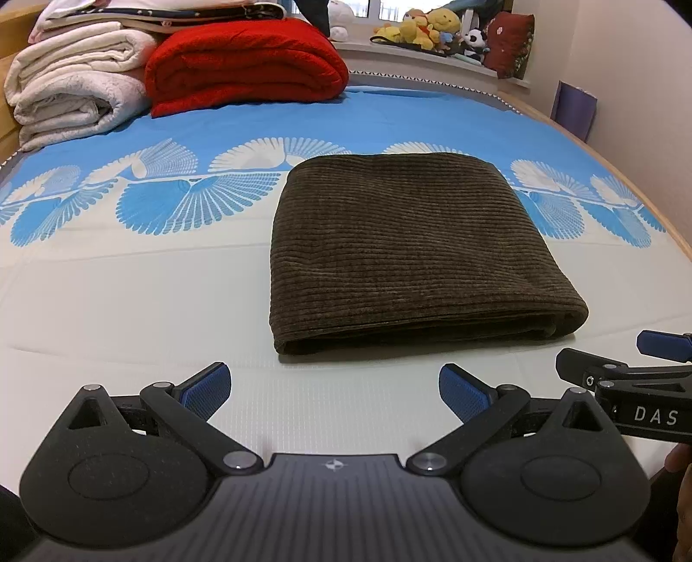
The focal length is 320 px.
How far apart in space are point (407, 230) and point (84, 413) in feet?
1.039

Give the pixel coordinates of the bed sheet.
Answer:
(129, 302)

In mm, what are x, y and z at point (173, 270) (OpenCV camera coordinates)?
(-186, -22, 332)

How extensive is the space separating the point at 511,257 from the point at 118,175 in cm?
64.9

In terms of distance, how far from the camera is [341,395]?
25.8 centimetres

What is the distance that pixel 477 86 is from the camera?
1165 millimetres

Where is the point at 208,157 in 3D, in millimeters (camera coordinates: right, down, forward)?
(-236, -243, 520)

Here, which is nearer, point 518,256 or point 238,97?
point 518,256

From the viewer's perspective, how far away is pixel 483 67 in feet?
3.616

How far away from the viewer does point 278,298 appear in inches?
11.13

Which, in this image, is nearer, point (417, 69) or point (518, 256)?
point (518, 256)

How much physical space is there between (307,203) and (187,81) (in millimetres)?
663

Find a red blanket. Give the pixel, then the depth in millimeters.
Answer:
(242, 65), 650 millimeters

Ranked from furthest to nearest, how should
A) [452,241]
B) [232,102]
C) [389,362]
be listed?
[232,102], [452,241], [389,362]

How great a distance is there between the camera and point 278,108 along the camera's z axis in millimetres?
733

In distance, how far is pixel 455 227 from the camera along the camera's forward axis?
0.344 m

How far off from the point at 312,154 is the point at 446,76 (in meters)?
1.069

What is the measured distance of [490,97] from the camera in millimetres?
1128

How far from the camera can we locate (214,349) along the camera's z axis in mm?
275
